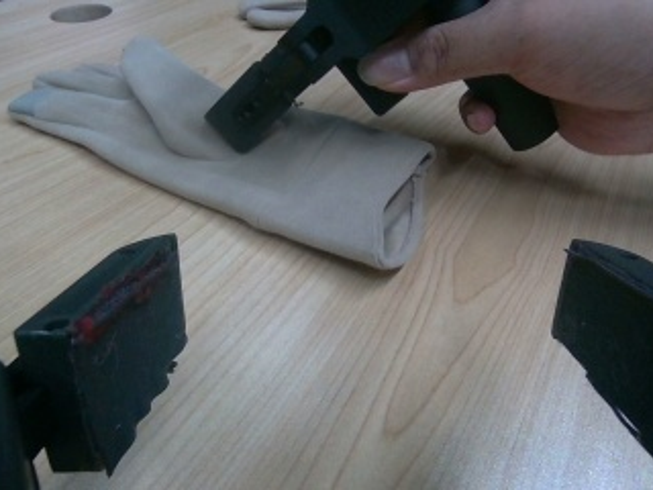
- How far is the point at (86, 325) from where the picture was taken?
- 6.4 centimetres
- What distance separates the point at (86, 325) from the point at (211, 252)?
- 11.9 centimetres
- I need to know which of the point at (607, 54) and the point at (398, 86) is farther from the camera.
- the point at (398, 86)
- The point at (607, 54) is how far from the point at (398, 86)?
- 7.4 centimetres
